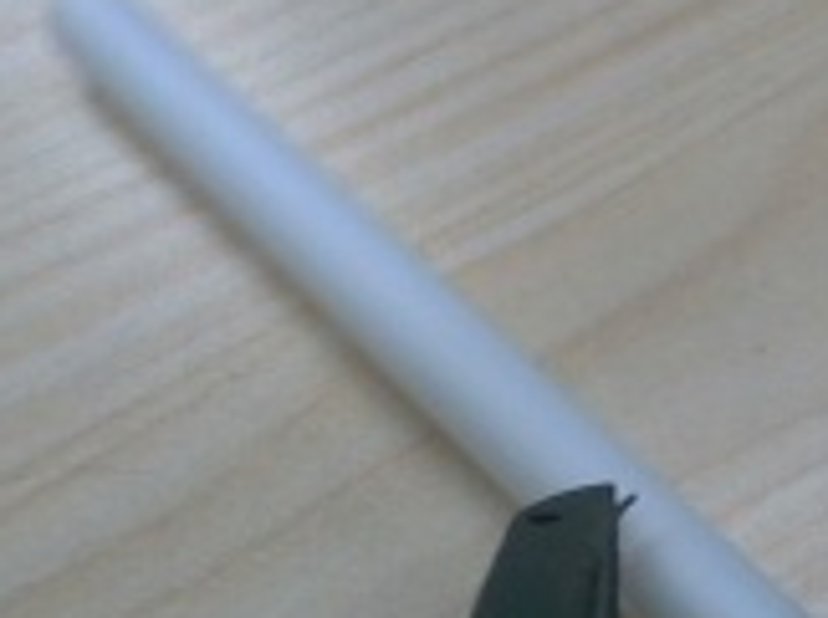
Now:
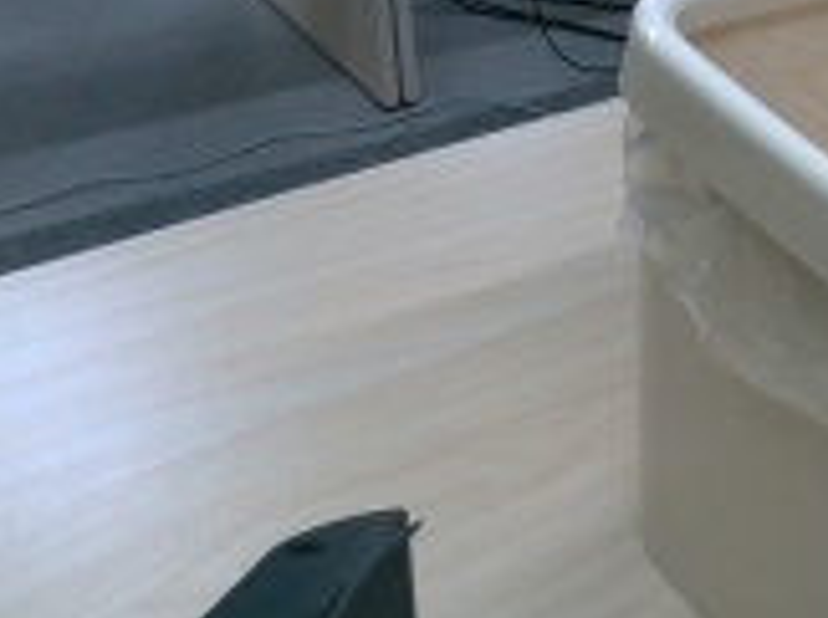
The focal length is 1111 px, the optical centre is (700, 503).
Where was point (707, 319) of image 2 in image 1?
out of view
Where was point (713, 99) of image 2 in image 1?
out of view
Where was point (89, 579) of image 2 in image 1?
out of view
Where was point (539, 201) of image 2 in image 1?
out of view
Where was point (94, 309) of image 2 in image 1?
out of view
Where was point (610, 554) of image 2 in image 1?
out of view
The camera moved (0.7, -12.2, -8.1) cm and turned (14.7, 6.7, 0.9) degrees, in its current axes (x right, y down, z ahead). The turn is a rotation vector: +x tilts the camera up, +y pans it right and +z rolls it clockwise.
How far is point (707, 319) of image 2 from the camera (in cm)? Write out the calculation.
Match in image 1: out of view, so can't triangulate
Estimated depth ≈ 22.1 cm
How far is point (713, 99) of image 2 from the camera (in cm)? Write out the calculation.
Match in image 1: out of view, so can't triangulate
Estimated depth ≈ 20.3 cm
